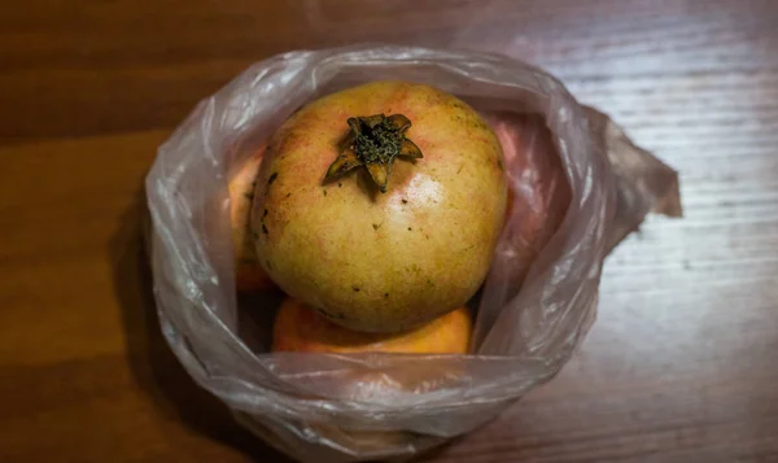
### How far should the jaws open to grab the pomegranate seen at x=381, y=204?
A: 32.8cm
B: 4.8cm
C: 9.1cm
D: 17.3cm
C

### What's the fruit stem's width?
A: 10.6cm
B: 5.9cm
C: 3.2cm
C

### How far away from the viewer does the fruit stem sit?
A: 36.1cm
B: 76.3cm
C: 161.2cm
A

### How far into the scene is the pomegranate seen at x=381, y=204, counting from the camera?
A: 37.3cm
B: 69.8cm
A

